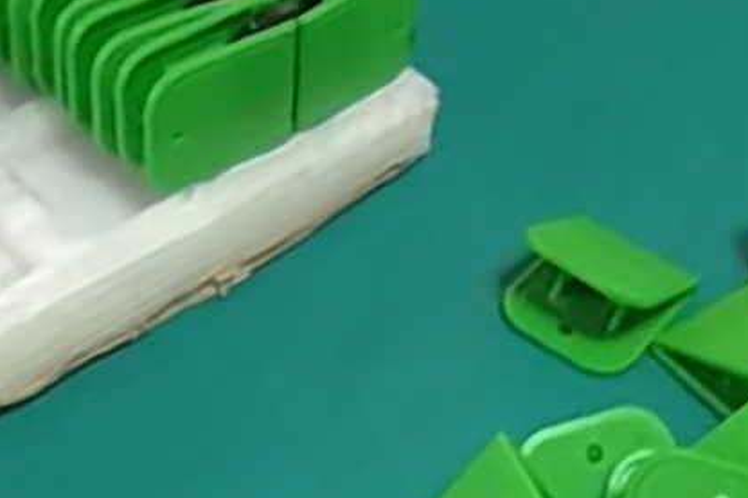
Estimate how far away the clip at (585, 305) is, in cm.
45.3
